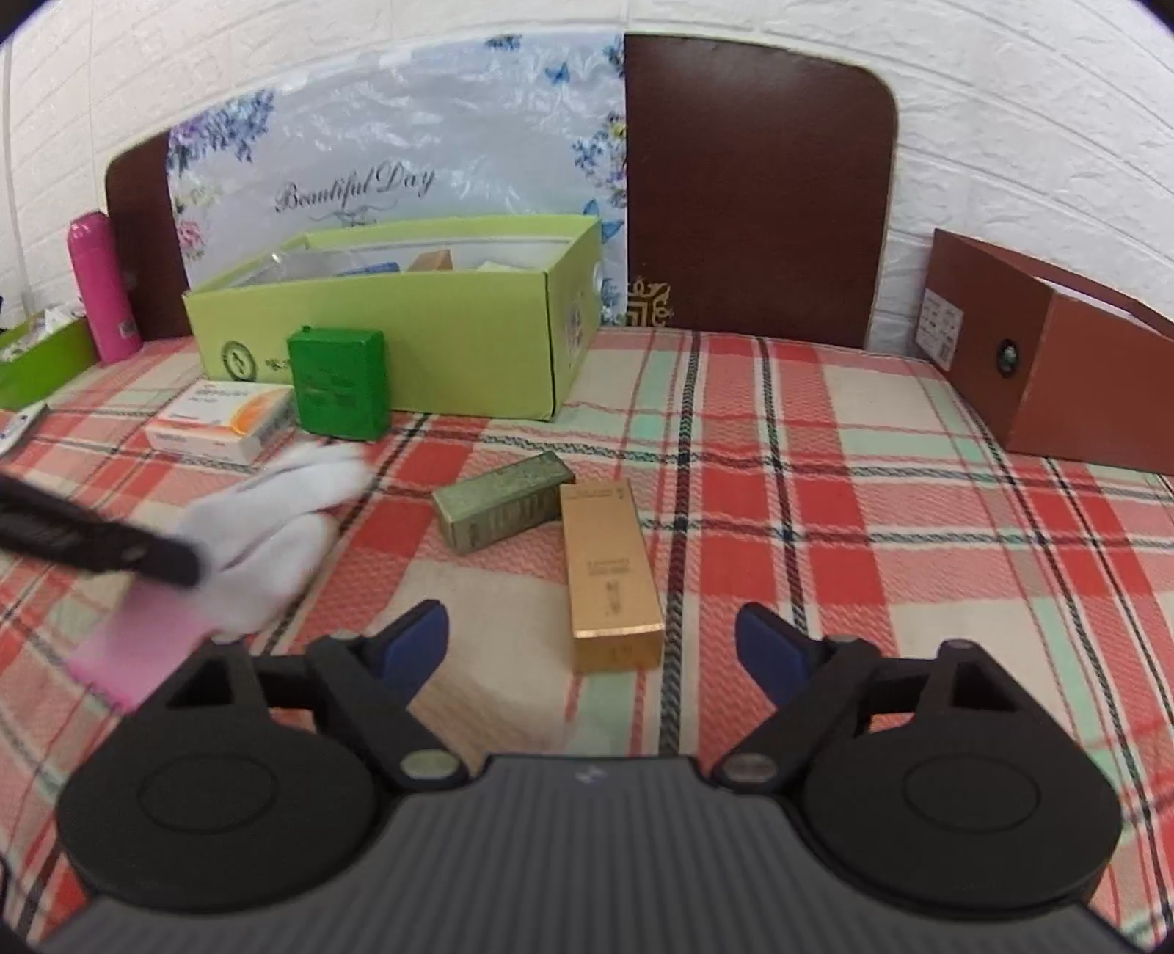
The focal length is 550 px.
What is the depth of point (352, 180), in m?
0.389
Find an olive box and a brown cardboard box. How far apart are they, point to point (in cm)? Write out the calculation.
Olive box: at (501, 500), depth ≈ 22.9 cm
Brown cardboard box: at (1049, 352), depth ≈ 22.8 cm
Gap across the image ≈ 31.8 cm
Depth gap = 22.9 - 22.8 = 0.1 cm
Straight-line distance = √(gap across the image² + depth gap²) = √(31.8² + 0.1²) = 31.8 cm
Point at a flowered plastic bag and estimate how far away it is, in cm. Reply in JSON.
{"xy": [398, 160], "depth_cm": 37.8}
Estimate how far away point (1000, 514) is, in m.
0.234
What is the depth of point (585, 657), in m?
0.175
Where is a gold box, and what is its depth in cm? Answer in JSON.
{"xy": [605, 567], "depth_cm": 19.2}
